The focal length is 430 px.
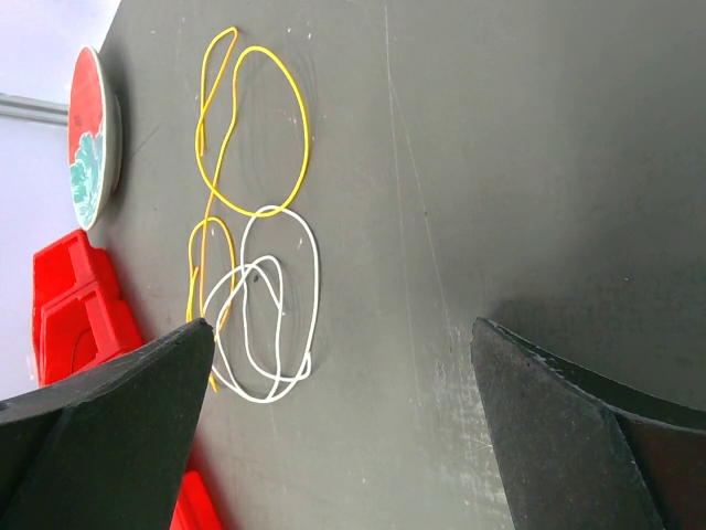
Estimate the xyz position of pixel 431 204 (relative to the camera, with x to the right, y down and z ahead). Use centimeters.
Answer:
(3.0, -2.5, 16.6)

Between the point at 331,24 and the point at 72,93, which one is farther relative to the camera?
the point at 72,93

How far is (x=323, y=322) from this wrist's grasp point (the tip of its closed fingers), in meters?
0.07

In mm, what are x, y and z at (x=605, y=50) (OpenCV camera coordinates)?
(70, -61, 119)

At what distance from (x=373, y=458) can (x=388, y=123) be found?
148 millimetres

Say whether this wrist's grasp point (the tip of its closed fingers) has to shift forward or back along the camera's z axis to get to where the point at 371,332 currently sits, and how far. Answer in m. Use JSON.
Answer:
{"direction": "forward", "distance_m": 0.045}

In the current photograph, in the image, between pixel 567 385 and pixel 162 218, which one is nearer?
pixel 567 385

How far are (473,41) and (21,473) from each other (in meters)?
0.17

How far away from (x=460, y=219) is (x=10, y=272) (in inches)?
31.93

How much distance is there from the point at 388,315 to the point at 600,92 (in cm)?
11.0

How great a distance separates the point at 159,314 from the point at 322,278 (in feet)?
0.87

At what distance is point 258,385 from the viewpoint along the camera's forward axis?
0.895ft

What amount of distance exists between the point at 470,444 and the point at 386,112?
0.14 metres

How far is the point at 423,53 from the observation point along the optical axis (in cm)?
16.7

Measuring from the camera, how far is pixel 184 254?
1.189 ft

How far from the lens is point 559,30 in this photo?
0.419 feet

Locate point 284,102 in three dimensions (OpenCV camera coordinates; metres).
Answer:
(-0.038, -0.093, 0.241)

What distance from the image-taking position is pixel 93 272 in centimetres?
49.8

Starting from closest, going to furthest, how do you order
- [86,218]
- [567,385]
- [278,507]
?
[567,385] < [278,507] < [86,218]

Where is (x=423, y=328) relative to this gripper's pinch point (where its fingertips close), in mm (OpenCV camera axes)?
(32, 3, 23)

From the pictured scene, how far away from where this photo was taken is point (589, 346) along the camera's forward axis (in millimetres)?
125

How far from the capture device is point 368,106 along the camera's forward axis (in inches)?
7.49

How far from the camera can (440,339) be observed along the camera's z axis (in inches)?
6.52

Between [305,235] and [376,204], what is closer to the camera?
[376,204]

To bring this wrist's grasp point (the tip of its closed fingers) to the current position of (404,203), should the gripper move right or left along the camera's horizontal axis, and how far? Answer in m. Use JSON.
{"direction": "right", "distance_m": 0.025}

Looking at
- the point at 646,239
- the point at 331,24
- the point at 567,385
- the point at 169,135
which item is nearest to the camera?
the point at 567,385

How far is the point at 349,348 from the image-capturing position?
0.676ft
